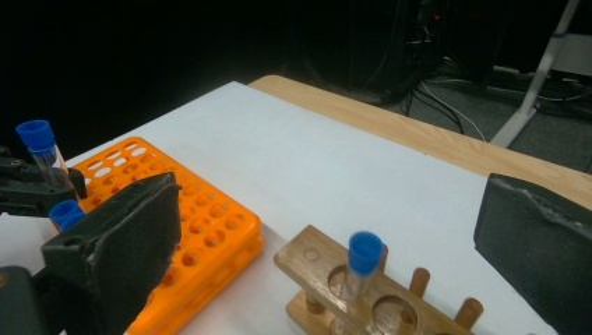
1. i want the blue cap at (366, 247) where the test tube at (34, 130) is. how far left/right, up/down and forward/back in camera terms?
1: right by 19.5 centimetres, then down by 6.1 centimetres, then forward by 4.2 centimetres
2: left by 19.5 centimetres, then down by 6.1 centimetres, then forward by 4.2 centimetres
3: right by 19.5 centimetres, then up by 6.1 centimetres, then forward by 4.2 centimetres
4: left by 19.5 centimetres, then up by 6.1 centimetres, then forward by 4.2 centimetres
4
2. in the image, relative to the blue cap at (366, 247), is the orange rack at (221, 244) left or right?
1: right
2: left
2
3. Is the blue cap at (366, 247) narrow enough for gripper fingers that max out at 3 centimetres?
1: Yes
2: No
1
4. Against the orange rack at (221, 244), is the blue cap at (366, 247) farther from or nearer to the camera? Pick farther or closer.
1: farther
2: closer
2
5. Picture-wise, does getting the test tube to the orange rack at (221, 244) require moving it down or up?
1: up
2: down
2
